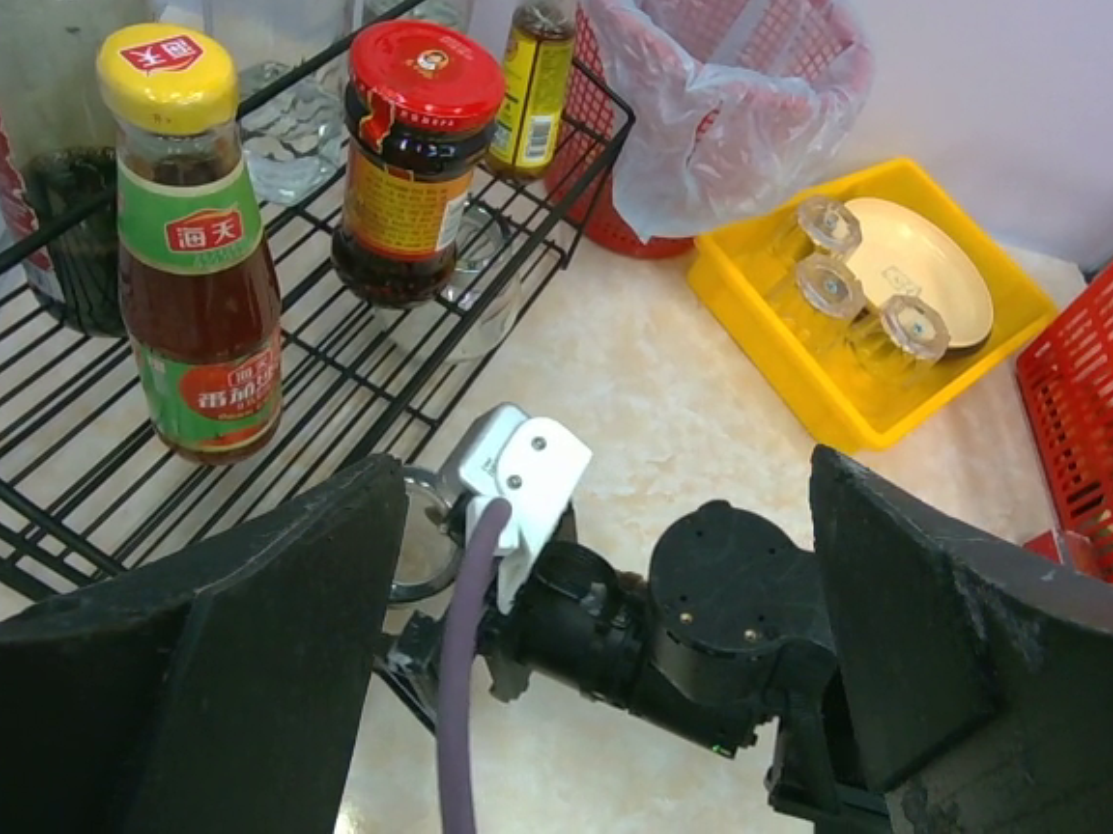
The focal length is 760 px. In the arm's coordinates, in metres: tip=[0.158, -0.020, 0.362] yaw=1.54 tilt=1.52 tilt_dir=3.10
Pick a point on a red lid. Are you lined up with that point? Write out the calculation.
Red lid: pixel (424, 76)
Going straight down, the gripper lands at: (427, 711)
Offset right in the image ≈ -0.058 m
Offset up in the image ≈ 0.213 m
Image right, in the arm's axes = (cos(yaw), sin(yaw)) = (cos(1.54), sin(1.54)) = (0.031, 1.000)
Image up, in the arm's axes = (-sin(yaw), cos(yaw)) = (-1.000, 0.031)
Move = offset right * image right + offset up * image up = -0.058 * (0.031, 1.000) + 0.213 * (-1.000, 0.031) = (-0.215, -0.051) m
Goal = tip + move = (0.158, -0.020) + (-0.215, -0.051) = (-0.057, -0.071) m
Distance to move = sqrt((-0.215)^2 + (-0.051)^2) = 0.221 m
Lined up (within 0.02 m)? 0.221 >= 0.02, so no
